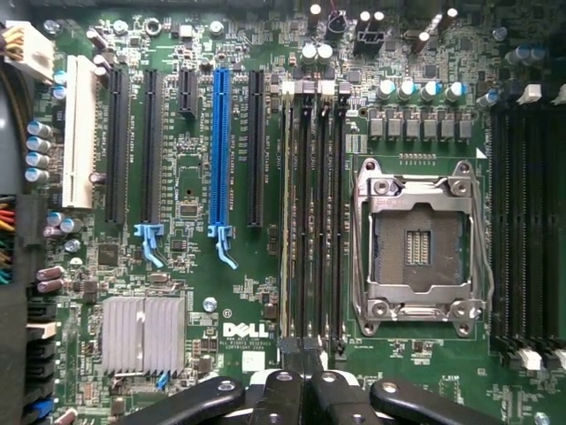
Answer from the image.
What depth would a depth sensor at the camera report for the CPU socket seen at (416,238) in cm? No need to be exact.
20
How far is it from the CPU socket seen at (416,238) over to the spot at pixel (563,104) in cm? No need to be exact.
11
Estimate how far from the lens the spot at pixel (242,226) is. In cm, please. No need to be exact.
21
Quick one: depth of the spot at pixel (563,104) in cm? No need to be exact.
20
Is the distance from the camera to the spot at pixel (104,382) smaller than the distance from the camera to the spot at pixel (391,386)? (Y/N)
N
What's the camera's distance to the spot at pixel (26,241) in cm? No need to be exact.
19
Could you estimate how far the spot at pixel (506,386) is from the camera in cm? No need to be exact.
20
